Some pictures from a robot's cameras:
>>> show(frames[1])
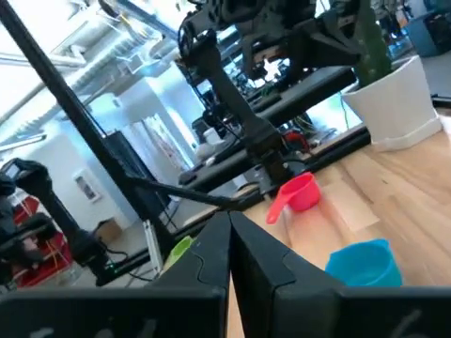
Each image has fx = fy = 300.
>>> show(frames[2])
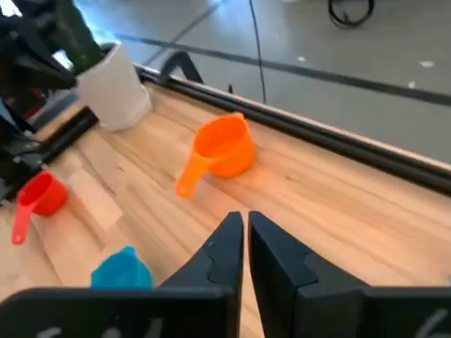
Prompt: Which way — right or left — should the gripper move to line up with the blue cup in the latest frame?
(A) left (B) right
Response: (A) left

